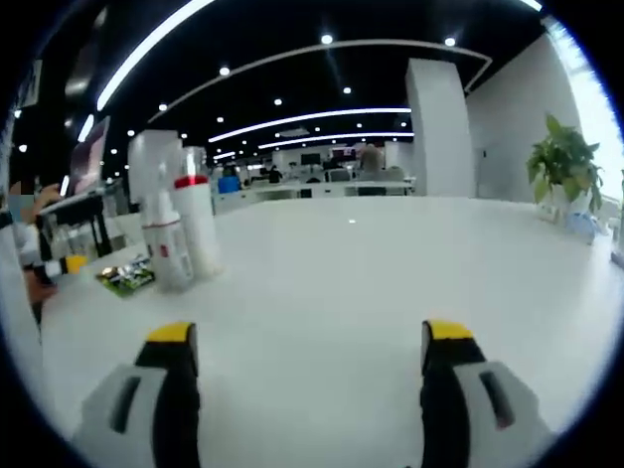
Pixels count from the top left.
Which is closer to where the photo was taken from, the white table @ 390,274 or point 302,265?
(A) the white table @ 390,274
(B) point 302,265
A

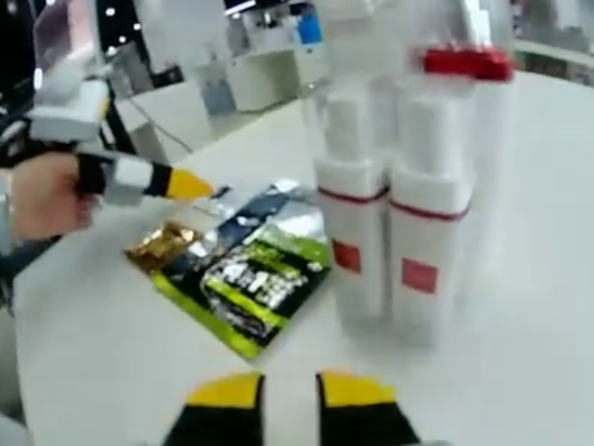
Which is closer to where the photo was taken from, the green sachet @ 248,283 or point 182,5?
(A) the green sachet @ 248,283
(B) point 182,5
A

